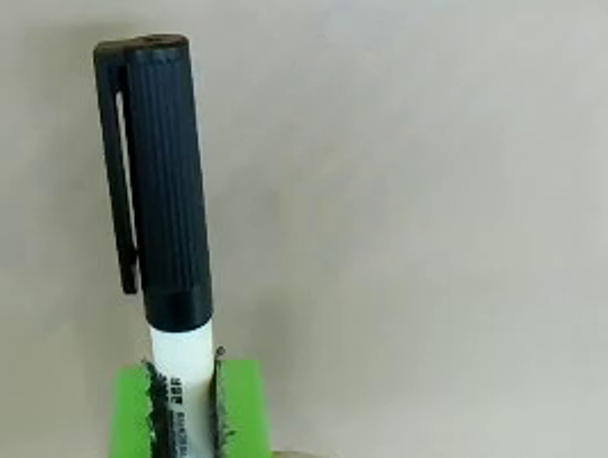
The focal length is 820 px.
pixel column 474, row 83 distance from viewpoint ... 0.181 metres
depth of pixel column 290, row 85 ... 0.173 metres
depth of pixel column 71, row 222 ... 0.172 metres
